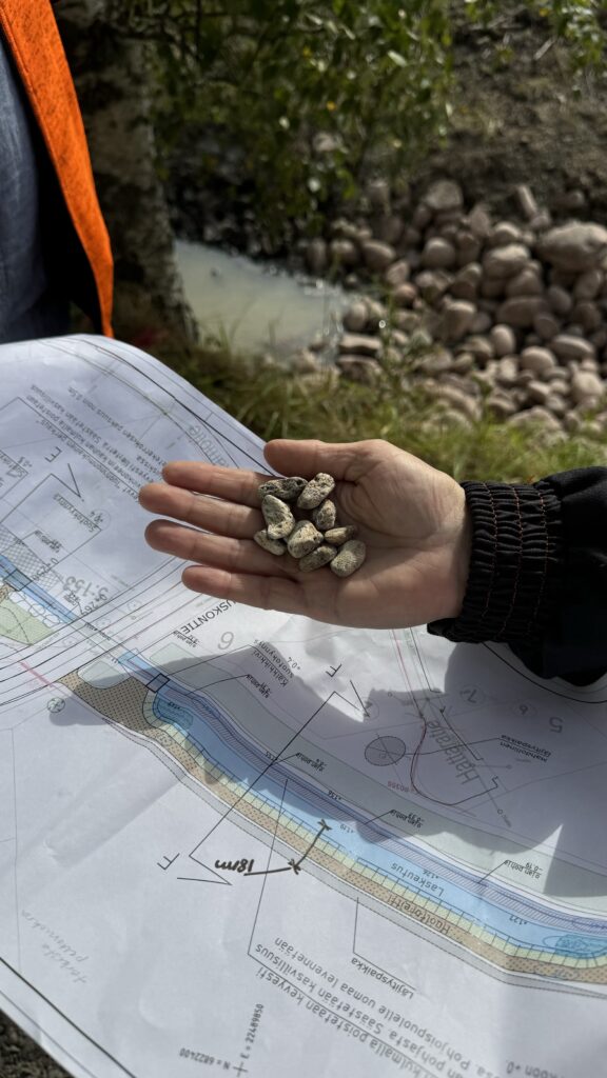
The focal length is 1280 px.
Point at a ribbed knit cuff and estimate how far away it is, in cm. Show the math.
Pixel: (510, 564)
Opposite edges: (490, 639), (527, 486)
Span in pixels = sqrt((527 - 490)**2 + (639 - 486)**2) = 157 px
Actual span ~ 8.4 cm
Depth = focal length * actual span / span in pixels = 1280 * 8.4 / 157 = 68.5 cm
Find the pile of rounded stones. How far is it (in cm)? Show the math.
Pixel: (308, 530)
Opposite edges: (261, 483), (355, 570)
Span in pixels = sqrt((355 - 261)**2 + (570 - 483)**2) = 128 px
Actual span ~ 6.9 cm
Depth = focal length * actual span / span in pixels = 1280 * 6.9 / 128 = 69.0 cm
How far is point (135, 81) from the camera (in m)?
0.962
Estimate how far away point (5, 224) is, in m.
0.773
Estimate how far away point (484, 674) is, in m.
0.696
